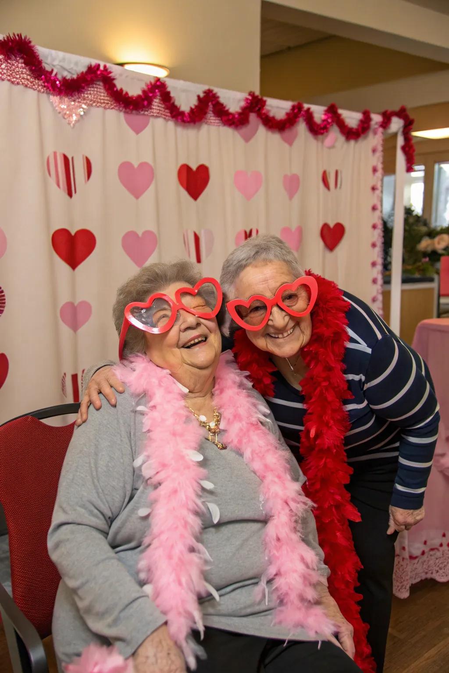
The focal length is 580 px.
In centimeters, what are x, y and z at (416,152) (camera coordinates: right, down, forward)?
(253, -242, 765)

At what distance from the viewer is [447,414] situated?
278 cm

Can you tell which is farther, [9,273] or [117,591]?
[9,273]

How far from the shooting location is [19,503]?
59.2 inches

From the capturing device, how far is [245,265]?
1615mm

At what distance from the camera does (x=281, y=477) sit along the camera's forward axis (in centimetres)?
153

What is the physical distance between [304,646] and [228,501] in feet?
1.23

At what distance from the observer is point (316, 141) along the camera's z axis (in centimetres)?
318

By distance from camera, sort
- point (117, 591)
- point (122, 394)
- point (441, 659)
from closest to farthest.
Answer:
point (117, 591) → point (122, 394) → point (441, 659)

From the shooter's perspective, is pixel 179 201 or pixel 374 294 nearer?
pixel 179 201

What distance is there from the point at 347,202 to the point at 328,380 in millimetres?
1987

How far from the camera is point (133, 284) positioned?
1587mm

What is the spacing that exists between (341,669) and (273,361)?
2.77 feet

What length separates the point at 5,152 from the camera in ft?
7.11

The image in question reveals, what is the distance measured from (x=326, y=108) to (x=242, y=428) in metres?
2.31

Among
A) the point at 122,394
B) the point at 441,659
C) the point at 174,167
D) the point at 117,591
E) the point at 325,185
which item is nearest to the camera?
the point at 117,591

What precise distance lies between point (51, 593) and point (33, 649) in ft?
1.13

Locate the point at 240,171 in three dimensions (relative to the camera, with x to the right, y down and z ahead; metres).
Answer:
(0.08, -0.82, 2.89)

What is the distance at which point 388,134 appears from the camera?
11.6 ft

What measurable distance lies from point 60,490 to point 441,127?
6333mm

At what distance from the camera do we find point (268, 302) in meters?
1.54

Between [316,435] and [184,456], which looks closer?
[184,456]

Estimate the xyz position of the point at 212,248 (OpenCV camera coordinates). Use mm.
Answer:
(-61, -431, 2840)
